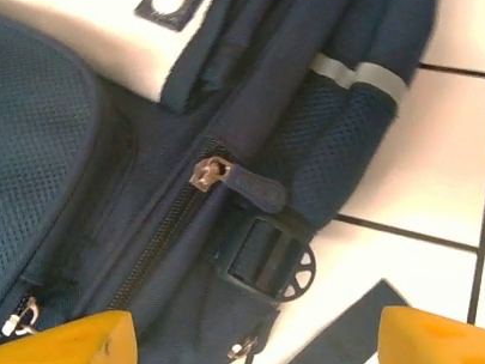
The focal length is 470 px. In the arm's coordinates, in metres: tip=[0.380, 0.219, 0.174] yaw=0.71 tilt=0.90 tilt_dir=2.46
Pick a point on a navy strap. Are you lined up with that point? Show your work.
Navy strap: pixel (346, 345)
Where the gripper would land if lowered vertically: (325, 353)
Error right in the image ≈ 0.010 m
Error up in the image ≈ 0.003 m
Image right, in the arm's axes = (cos(yaw), sin(yaw)) = (cos(0.71), sin(0.71)) = (0.758, 0.652)
Image up, in the arm's axes = (-sin(yaw), cos(yaw)) = (-0.652, 0.758)
Move = error right * image right + error up * image up = 0.010 * (0.758, 0.652) + 0.003 * (-0.652, 0.758) = (0.006, 0.009) m
Target = tip + move = (0.380, 0.219) + (0.006, 0.009) = (0.386, 0.228) m
Distance to move = sqrt(0.006^2 + 0.009^2) = 0.011 m
Lined up (within 0.02 m)? 0.011 < 0.02, so yes
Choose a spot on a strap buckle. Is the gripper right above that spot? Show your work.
Strap buckle: pixel (268, 261)
Where the gripper would land if lowered vertically: (325, 353)
Error right in the image ≈ -0.015 m
Error up in the image ≈ 0.034 m
Image right, in the arm's axes = (cos(yaw), sin(yaw)) = (cos(0.71), sin(0.71)) = (0.758, 0.652)
Image up, in the arm's axes = (-sin(yaw), cos(yaw)) = (-0.652, 0.758)
Move = error right * image right + error up * image up = -0.015 * (0.758, 0.652) + 0.034 * (-0.652, 0.758) = (-0.034, 0.016) m
Target = tip + move = (0.380, 0.219) + (-0.034, 0.016) = (0.346, 0.235) m
Distance to move = sqrt((-0.034)^2 + 0.016^2) = 0.038 m
Lined up (within 0.02 m)? 0.038 >= 0.02, so no
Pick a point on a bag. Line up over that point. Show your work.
Bag: pixel (61, 193)
Where the gripper would land if lowered vertically: (325, 353)
Error right in the image ≈ -0.075 m
Error up in the image ≈ 0.049 m
Image right, in the arm's axes = (cos(yaw), sin(yaw)) = (cos(0.71), sin(0.71)) = (0.758, 0.652)
Image up, in the arm's axes = (-sin(yaw), cos(yaw)) = (-0.652, 0.758)
Move = error right * image right + error up * image up = -0.075 * (0.758, 0.652) + 0.049 * (-0.652, 0.758) = (-0.089, -0.012) m
Target = tip + move = (0.380, 0.219) + (-0.089, -0.012) = (0.291, 0.207) m
Distance to move = sqrt((-0.089)^2 + (-0.012)^2) = 0.090 m
Already lined up (within 0.02 m)? 0.090 >= 0.02, so no
